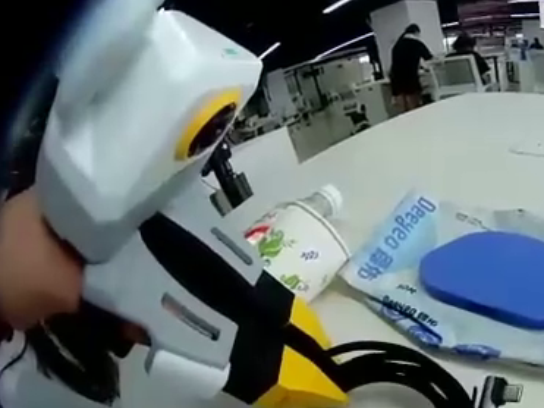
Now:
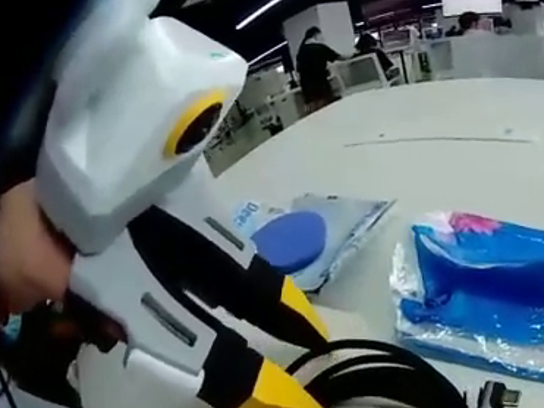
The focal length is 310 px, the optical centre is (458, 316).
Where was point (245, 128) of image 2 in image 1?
[325, 111]
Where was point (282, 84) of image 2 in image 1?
[366, 74]
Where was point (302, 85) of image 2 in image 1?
[391, 79]
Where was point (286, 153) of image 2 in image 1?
[421, 142]
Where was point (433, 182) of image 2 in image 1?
out of view
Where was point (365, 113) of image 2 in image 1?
[507, 117]
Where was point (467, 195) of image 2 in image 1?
out of view
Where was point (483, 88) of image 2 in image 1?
out of view
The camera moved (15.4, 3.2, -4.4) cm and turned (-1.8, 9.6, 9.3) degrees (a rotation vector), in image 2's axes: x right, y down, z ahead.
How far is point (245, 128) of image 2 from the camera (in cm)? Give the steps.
In image 1: (325, 111)
Lens distortion: too large to triangulate
Depth ≈ 338.3 cm
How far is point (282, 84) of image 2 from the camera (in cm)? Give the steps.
In image 1: (366, 74)
Lens distortion: too large to triangulate
Depth ≈ 312.5 cm
